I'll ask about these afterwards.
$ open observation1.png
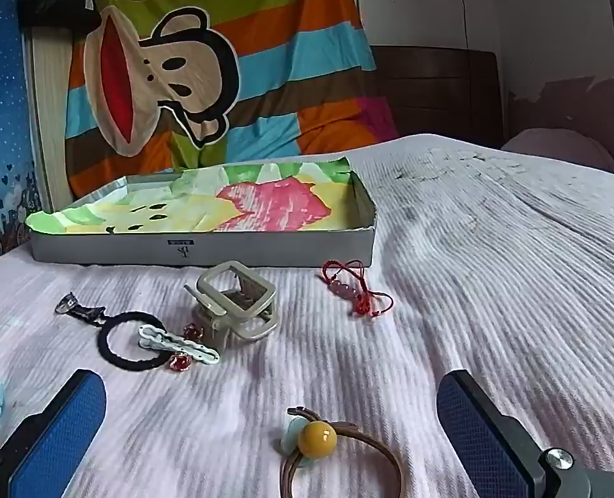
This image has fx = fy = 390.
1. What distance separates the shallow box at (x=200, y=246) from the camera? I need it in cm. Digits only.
32.3
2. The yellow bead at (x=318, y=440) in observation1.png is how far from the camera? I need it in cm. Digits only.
16.0
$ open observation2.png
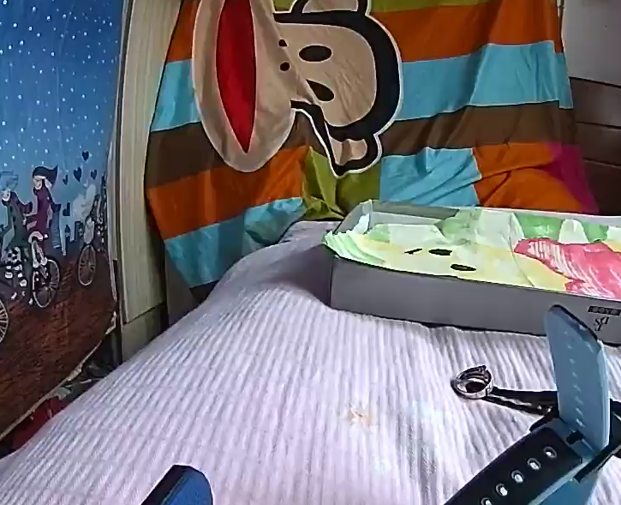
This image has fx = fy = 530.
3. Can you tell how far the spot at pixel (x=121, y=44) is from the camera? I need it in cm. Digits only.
125.2
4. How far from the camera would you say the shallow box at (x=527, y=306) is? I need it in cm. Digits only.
31.2
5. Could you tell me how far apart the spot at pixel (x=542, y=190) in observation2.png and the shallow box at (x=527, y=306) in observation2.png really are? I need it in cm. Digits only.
117.8
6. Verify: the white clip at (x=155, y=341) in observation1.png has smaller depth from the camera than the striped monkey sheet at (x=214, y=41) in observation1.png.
Yes
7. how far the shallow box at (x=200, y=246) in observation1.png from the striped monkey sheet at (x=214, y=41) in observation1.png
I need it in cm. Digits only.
152.8
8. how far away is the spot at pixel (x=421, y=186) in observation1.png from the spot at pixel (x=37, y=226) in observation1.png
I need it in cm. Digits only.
45.6
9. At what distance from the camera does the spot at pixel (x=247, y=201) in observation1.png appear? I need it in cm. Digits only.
50.5
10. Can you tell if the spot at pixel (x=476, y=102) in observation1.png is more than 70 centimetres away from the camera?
Yes
